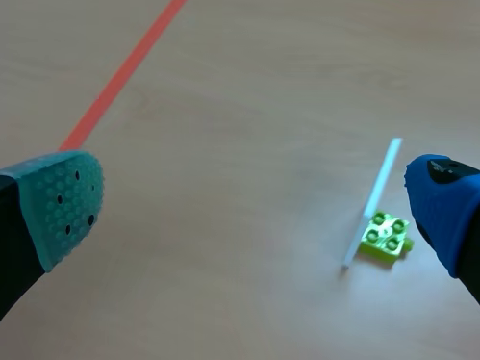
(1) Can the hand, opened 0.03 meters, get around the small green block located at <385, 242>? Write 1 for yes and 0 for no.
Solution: 0
